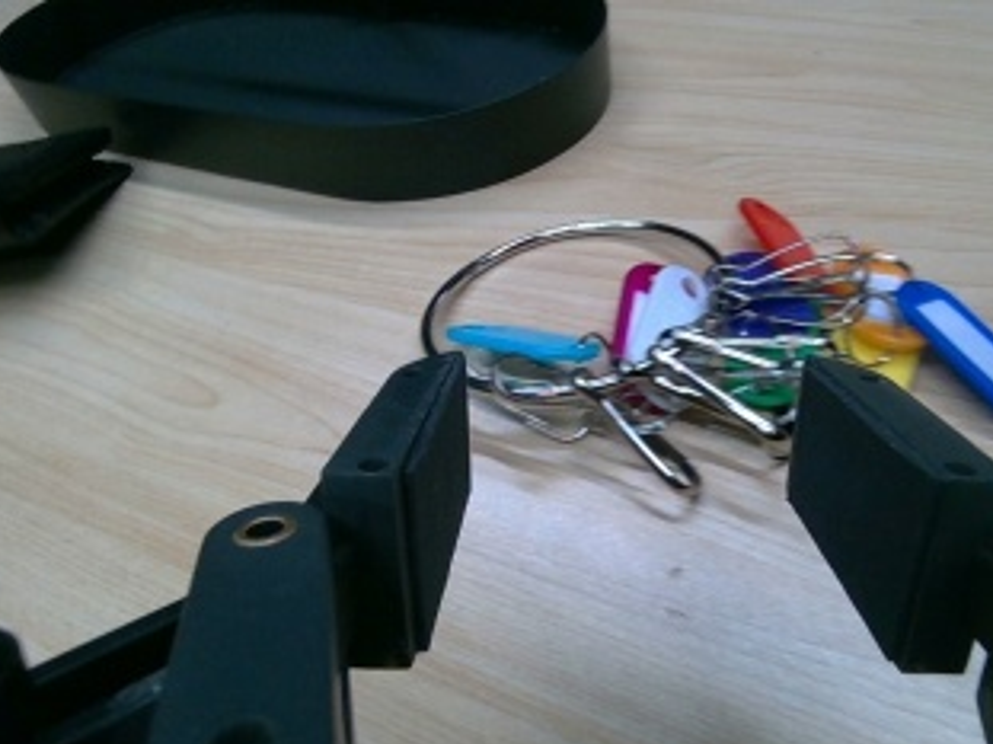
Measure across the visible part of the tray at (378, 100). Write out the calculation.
Physical span: about 24.5 cm
Edge pixels: (23, 100), (605, 100)
Span in the image = 605 - 23 = 582 px
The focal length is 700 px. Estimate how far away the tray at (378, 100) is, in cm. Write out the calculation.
Distance from the camera = focal length * physical span / span in the image = 700 * 24.5 / 582 = 29.5 cm
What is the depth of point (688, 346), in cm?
16.4
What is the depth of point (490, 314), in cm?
20.8
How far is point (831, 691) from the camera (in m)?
0.13
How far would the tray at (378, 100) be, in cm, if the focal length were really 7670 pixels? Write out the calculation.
Distance from the camera = focal length * physical span / span in the image = 7670 * 24.5 / 582 = 322.9 cm
